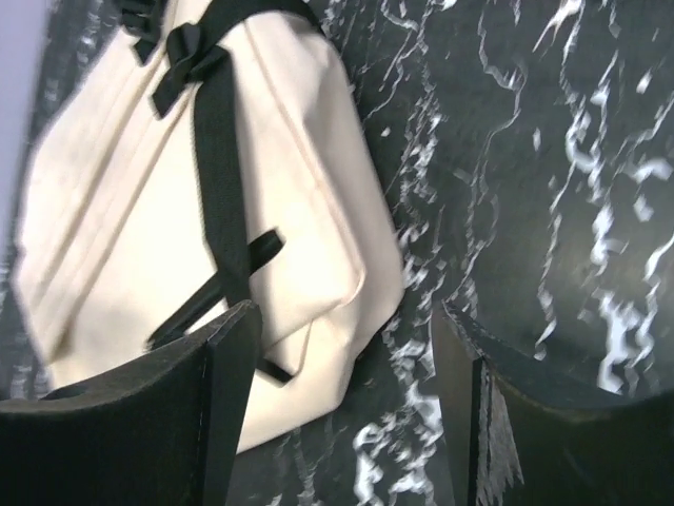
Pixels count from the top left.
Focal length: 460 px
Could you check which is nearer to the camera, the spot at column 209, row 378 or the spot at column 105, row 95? spot at column 209, row 378
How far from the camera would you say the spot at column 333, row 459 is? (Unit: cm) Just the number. 31
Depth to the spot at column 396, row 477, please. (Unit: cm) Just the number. 29
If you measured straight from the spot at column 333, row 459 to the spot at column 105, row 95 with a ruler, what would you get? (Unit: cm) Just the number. 33
